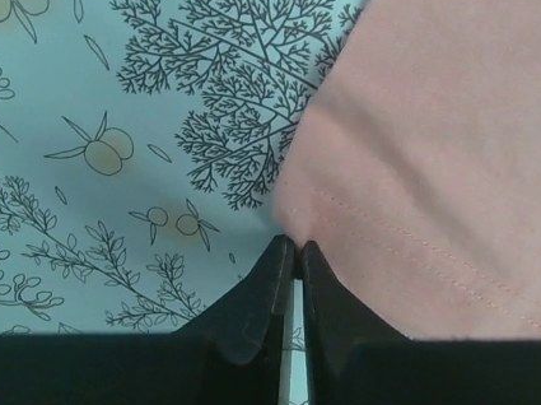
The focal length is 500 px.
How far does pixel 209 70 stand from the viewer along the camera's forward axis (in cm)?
13.2

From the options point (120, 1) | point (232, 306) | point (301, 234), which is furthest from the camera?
point (301, 234)

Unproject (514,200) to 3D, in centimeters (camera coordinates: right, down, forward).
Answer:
(7.2, -0.1, 14.3)

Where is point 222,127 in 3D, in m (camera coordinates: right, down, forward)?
(-0.013, -0.020, 0.138)

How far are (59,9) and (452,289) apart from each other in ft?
0.450

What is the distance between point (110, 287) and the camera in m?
0.159

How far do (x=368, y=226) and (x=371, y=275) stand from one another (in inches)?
0.66

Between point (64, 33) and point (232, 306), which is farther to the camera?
point (64, 33)

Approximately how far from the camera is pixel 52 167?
0.144 metres

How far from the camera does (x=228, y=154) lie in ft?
0.463

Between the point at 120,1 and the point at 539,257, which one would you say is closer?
the point at 120,1

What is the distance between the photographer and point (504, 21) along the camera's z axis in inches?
4.91

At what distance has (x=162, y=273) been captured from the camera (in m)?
0.156

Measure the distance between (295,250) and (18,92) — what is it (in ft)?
0.282

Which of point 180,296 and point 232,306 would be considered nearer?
point 232,306

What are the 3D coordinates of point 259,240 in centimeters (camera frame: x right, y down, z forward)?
(-0.3, 1.1, 15.1)

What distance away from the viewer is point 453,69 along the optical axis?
0.130m

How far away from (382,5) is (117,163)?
0.274 ft

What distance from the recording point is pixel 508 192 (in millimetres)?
143

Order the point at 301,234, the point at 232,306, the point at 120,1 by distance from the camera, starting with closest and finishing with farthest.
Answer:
the point at 232,306 → the point at 120,1 → the point at 301,234

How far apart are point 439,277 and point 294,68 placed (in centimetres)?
7.8

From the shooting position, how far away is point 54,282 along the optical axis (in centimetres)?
15.8

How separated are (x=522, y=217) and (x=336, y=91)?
0.069 m
